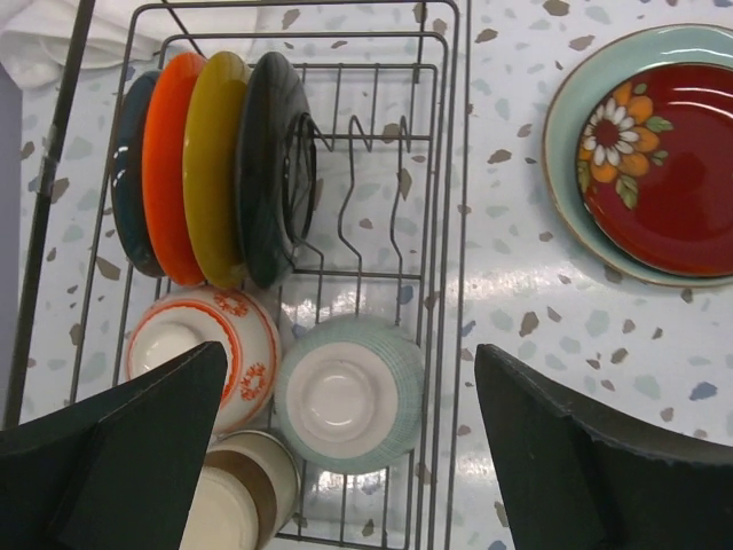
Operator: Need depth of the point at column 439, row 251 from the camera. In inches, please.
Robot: Roughly 13.9 in.
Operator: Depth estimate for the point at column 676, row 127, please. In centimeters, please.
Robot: It's about 32.6 cm away.
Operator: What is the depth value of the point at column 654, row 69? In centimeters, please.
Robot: About 32.3 cm from the camera.
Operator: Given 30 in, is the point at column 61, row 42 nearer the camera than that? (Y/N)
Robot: Y
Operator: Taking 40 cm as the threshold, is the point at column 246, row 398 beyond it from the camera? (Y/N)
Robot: N
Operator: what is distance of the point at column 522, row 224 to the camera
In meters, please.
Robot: Depth: 0.347 m.
